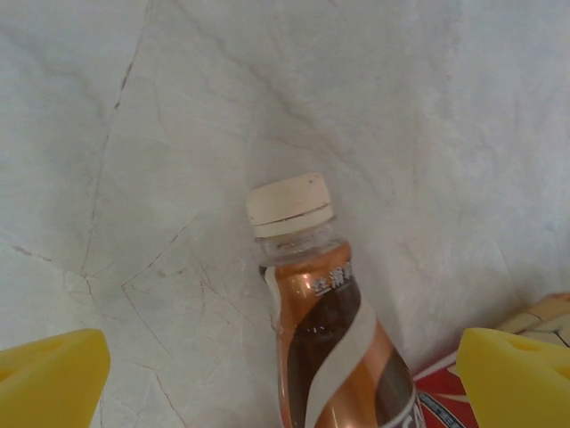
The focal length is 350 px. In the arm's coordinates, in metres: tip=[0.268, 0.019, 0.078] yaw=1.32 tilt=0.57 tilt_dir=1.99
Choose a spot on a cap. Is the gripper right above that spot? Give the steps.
Cap: pixel (291, 205)
Going straight down, the gripper lands at: (216, 285)
Gap right in the picture ≈ 0.019 m
Gap up in the picture ≈ 0.035 m
Picture right, in the arm's axes = (cos(yaw), sin(yaw)) = (cos(1.32), sin(1.32)) = (0.248, 0.969)
Picture up, in the arm's axes = (-sin(yaw), cos(yaw)) = (-0.969, 0.248)
Move = gap right × picture right + gap up × picture up = 0.019 × (0.248, 0.969) + 0.035 × (-0.969, 0.248) = (-0.029, 0.027) m
Target = tip + move = (0.268, 0.019) + (-0.029, 0.027) = (0.239, 0.046) m
Length of the move = √((-0.029)² + 0.027²) = 0.040 m
Lined up (within 0.02 m)? 0.040 ≥ 0.02, so no
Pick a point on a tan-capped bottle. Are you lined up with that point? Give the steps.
Tan-capped bottle: pixel (345, 378)
Going straight down, the gripper lands at: (216, 285)
Gap right in the picture ≈ 0.030 m
Gap up in the picture ≈ -0.024 m
Picture right, in the arm's axes = (cos(yaw), sin(yaw)) = (cos(1.32), sin(1.32)) = (0.248, 0.969)
Picture up, in the arm's axes = (-sin(yaw), cos(yaw)) = (-0.969, 0.248)
Move = gap right × picture right + gap up × picture up = 0.030 × (0.248, 0.969) + (-0.024) × (-0.969, 0.248) = (0.031, 0.023) m
Target = tip + move = (0.268, 0.019) + (0.031, 0.023) = (0.299, 0.042) m
Length of the move = √(0.031² + 0.023²) = 0.039 m
Lined up (within 0.02 m)? 0.039 ≥ 0.02, so no
